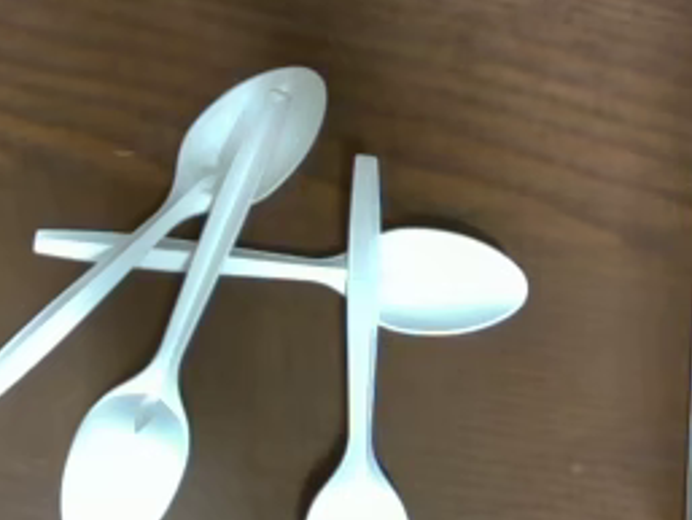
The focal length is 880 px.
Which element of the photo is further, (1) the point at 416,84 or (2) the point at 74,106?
(1) the point at 416,84

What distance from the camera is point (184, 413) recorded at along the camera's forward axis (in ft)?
0.950

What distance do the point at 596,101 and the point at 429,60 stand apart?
0.066 meters

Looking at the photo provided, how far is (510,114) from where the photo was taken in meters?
0.337

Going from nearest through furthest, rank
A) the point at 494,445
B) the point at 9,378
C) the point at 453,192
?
the point at 9,378 < the point at 494,445 < the point at 453,192

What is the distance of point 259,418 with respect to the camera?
11.57 inches

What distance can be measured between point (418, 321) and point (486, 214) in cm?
5.2

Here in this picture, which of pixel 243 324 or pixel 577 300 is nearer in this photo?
pixel 243 324

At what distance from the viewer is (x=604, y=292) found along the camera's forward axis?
1.070 ft

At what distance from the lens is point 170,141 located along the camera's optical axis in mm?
313

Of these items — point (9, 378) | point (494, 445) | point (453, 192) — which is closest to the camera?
point (9, 378)

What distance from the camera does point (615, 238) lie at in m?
0.332

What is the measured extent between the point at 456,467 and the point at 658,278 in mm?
105

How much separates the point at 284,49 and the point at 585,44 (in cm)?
11.7

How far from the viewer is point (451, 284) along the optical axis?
11.99 inches

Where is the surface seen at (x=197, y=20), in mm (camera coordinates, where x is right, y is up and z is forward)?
(-55, 87, 326)

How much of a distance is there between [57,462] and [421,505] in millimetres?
123

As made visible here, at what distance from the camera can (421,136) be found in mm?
329

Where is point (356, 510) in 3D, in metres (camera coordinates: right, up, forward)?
(0.003, -0.082, 0.280)

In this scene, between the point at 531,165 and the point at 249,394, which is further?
the point at 531,165

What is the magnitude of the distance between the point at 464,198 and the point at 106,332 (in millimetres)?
137

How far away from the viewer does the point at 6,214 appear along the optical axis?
0.297 meters

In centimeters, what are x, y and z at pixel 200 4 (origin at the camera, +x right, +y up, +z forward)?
(-5.4, 9.3, 32.7)
